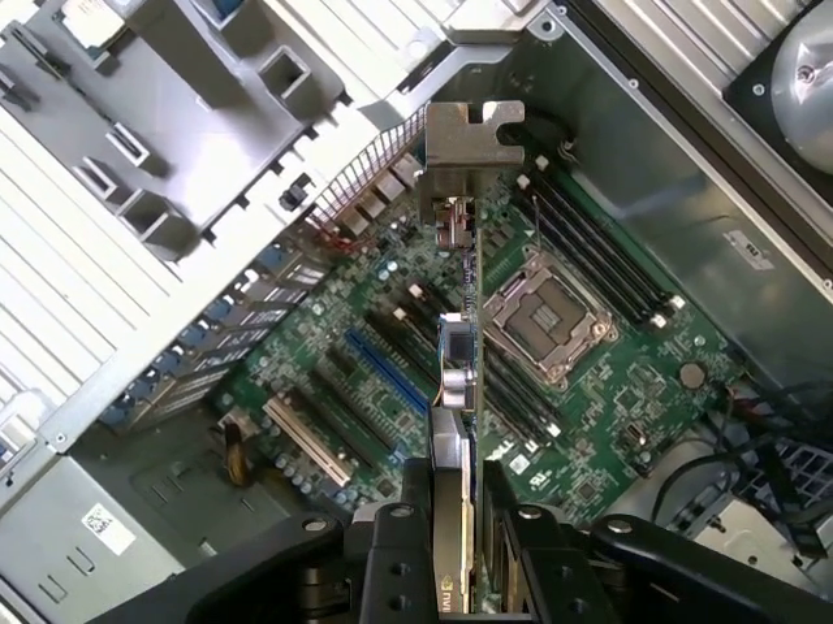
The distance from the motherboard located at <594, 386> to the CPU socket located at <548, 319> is 6.4 cm.
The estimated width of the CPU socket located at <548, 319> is 8.0 cm.
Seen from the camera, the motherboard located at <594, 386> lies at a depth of 40.1 cm.
